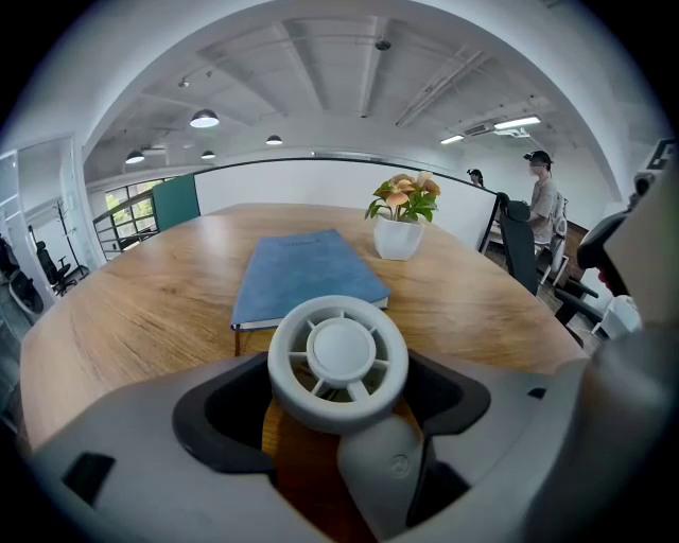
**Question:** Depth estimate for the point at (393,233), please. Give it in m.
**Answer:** It's 0.239m away.

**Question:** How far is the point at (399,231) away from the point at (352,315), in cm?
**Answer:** Around 18.4cm.

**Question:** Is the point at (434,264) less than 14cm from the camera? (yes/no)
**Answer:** no

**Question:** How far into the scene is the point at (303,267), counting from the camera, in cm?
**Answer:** Approximately 20.5cm.

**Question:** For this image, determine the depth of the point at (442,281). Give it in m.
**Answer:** It's 0.224m away.

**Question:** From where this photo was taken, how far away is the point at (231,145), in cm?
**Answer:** Depth: 434.4cm.

